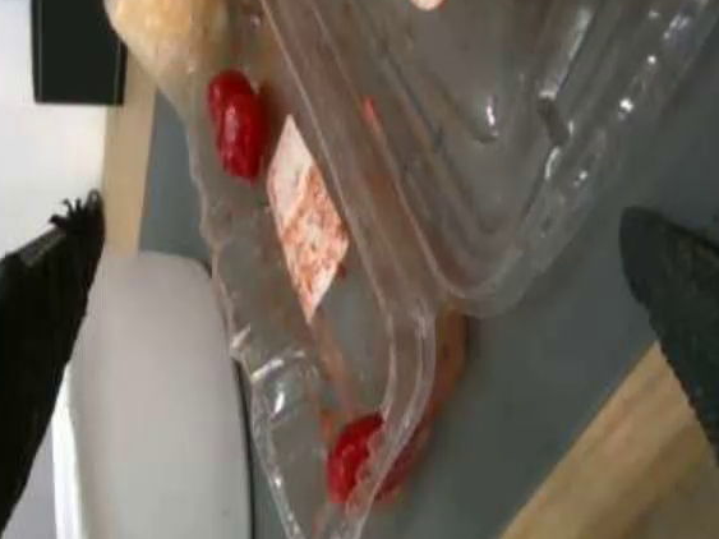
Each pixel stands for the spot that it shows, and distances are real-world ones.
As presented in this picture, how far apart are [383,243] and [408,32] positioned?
0.05 meters

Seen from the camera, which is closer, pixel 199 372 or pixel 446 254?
pixel 446 254

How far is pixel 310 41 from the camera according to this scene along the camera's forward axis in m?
0.21

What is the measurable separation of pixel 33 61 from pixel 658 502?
0.65 metres

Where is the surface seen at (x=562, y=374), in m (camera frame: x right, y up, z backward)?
(0.046, -0.018, -0.147)

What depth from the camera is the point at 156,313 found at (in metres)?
0.33

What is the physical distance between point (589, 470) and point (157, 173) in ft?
1.45

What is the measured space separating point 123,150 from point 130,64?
0.277 feet

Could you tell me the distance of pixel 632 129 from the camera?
5.01 inches

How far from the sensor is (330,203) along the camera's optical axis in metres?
0.22

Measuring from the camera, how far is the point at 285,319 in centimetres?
23.6

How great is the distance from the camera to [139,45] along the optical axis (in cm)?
32.5

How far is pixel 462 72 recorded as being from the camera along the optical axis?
0.545ft

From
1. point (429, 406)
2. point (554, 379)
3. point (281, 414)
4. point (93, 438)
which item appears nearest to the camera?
point (554, 379)

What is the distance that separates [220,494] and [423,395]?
17.8 cm

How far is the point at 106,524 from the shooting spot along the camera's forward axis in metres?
0.27

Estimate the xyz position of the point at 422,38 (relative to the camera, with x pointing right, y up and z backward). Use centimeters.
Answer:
(1.8, 5.0, -17.8)

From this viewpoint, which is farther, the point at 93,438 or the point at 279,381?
the point at 93,438

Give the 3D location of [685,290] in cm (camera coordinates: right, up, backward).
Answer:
(5.4, -0.2, -10.8)

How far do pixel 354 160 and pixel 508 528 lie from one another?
92 mm

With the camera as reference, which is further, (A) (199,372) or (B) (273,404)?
(A) (199,372)

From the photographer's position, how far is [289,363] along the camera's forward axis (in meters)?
0.23

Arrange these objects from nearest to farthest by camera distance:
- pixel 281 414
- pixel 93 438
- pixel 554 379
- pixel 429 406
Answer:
pixel 554 379 → pixel 429 406 → pixel 281 414 → pixel 93 438
